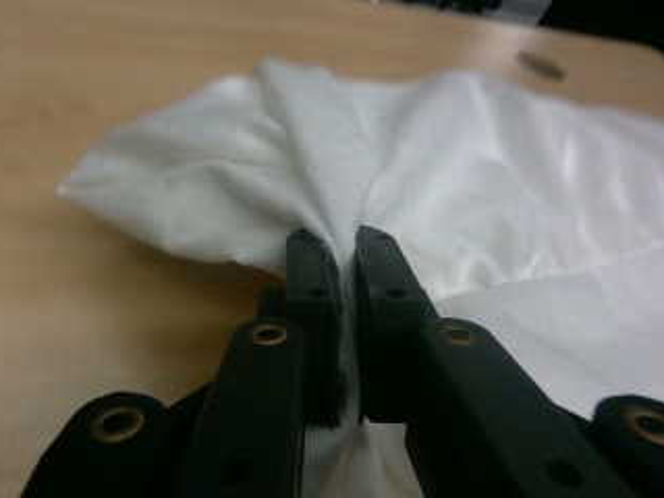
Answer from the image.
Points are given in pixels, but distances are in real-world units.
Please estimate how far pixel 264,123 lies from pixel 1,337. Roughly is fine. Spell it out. eleven centimetres
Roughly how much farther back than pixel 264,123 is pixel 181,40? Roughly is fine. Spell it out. fourteen centimetres
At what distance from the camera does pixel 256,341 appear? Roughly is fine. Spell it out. seven centimetres
